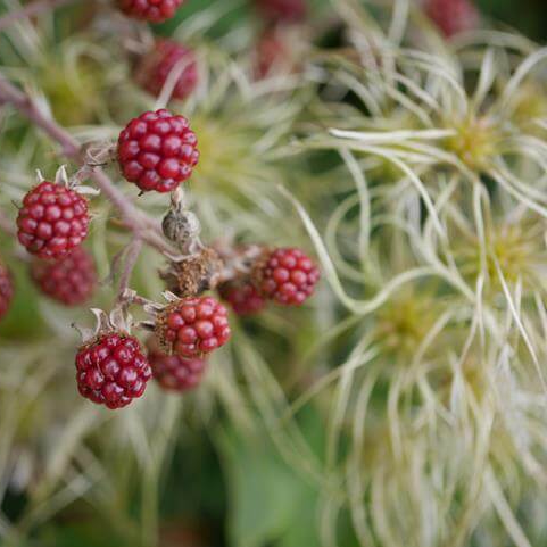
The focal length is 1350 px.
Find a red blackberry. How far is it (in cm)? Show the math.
Location: (157, 151)
Opposite edges: (139, 187), (175, 116)
Size in pixels = sqrt((175 - 139)^2 + (187 - 116)^2) = 80 px
True size ≈ 1.1 cm
Distance from the camera = focal length * true size / size in pixels = 1350 * 1.1 / 80 = 18.6 cm
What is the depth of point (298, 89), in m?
0.267
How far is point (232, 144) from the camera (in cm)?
25.7
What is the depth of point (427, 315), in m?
0.239
